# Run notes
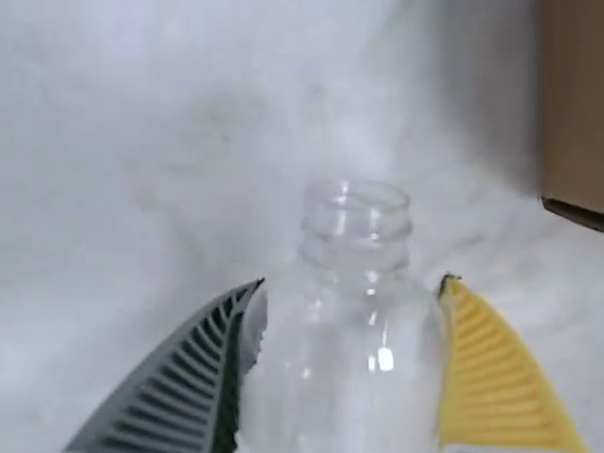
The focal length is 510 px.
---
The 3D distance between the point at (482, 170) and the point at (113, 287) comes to 11.0 cm.
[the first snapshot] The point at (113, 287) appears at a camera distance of 14.4 cm.
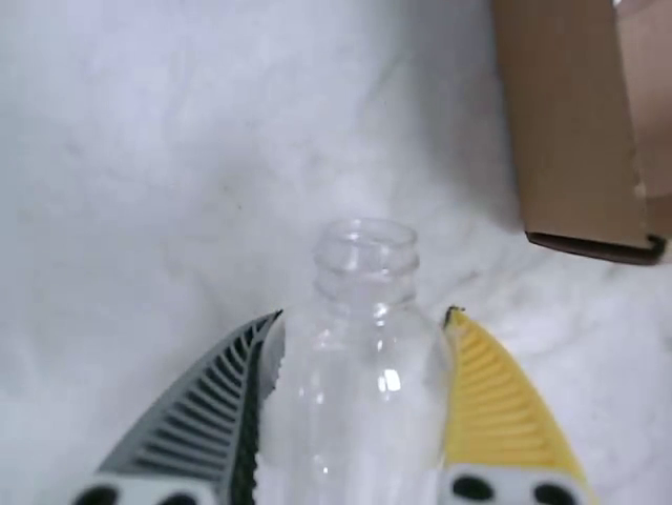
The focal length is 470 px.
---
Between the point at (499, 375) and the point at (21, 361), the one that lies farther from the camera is the point at (21, 361).
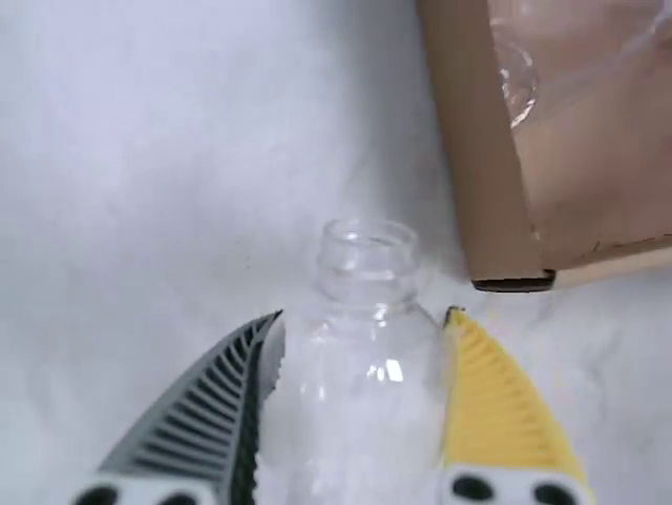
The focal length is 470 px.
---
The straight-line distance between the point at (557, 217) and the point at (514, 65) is 7.1 cm.
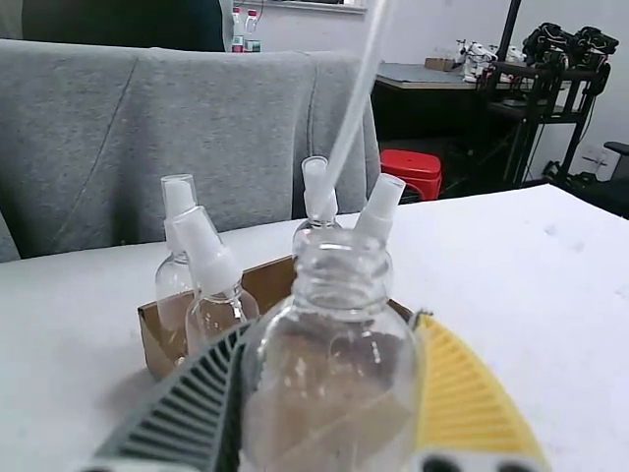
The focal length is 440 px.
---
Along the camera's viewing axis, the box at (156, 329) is 30.2 cm out.
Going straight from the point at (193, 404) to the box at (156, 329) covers 23.3 cm.
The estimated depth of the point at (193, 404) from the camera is 8.8 cm.
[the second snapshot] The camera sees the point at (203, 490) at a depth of 7.5 cm.
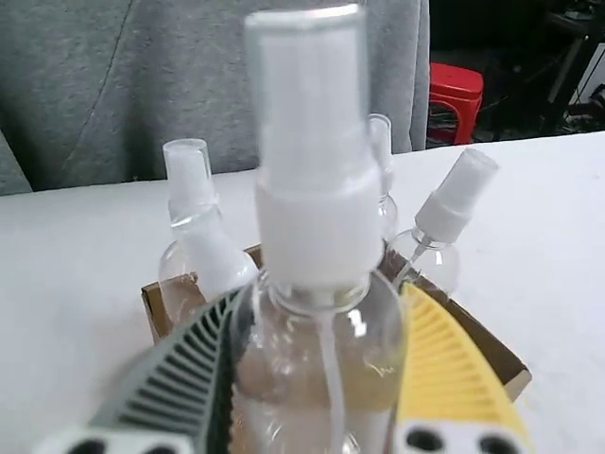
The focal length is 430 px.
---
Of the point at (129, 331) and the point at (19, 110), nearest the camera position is the point at (129, 331).
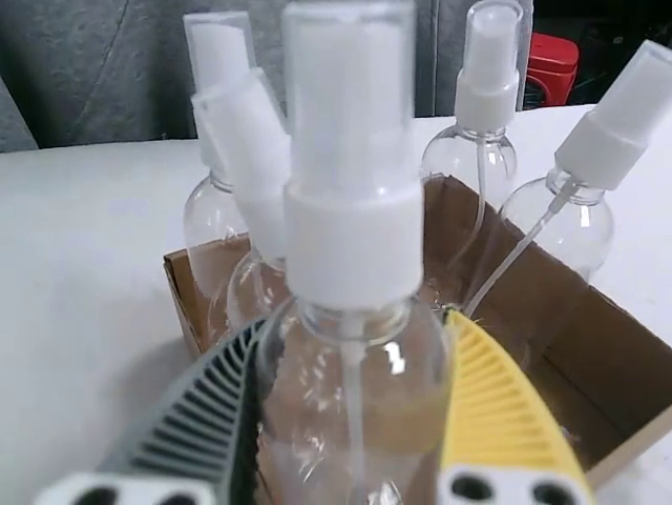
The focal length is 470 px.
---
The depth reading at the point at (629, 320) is 19.7 cm.
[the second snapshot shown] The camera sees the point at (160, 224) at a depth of 14.6 cm.
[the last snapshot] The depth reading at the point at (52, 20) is 31.6 cm.
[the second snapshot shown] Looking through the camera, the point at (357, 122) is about 15.1 cm away.
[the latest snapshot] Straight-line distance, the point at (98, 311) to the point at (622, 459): 26.2 cm.
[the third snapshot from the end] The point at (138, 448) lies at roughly 7.8 cm from the camera.
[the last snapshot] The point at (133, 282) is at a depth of 29.2 cm.
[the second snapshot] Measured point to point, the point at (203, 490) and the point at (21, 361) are 10.1 cm apart.
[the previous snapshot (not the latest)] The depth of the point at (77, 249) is 37.6 cm.
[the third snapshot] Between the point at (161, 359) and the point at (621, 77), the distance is 23.4 cm.
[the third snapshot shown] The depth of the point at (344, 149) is 19.8 cm.
